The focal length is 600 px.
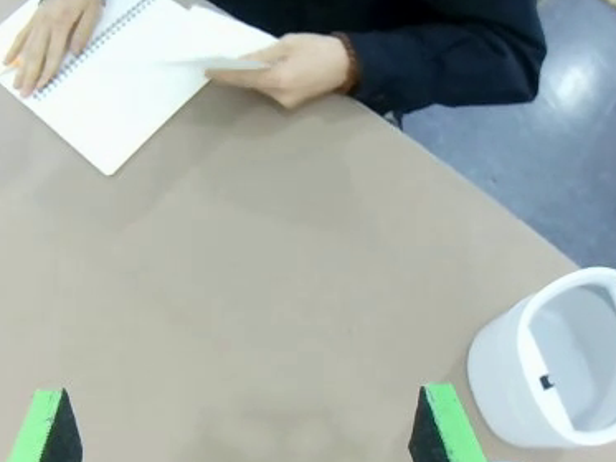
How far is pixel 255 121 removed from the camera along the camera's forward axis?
2.063 ft

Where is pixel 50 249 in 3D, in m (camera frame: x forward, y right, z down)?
(0.572, -0.261, 0.017)

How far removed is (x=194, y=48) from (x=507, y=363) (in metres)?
0.473

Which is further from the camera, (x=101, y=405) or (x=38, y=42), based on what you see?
(x=38, y=42)

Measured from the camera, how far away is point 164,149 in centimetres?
61.4

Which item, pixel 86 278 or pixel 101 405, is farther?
pixel 86 278

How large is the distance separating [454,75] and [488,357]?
0.304 metres

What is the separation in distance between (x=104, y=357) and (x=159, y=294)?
80 mm

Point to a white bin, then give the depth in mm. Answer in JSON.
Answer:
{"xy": [577, 362], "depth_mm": 542}

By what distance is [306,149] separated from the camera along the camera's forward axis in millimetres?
620

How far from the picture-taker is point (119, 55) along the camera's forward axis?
2.137ft

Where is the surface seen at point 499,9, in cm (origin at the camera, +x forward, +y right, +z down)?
(60.7, 21.0, -24.5)

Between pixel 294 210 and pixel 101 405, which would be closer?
pixel 101 405

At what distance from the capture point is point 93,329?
1.795ft

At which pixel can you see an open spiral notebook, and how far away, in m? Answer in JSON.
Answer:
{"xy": [99, 83], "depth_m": 0.638}

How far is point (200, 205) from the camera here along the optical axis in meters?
0.595

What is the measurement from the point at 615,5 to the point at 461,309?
1.890 m

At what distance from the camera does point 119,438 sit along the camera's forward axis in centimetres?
51.3

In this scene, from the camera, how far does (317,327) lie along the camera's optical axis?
21.97 inches
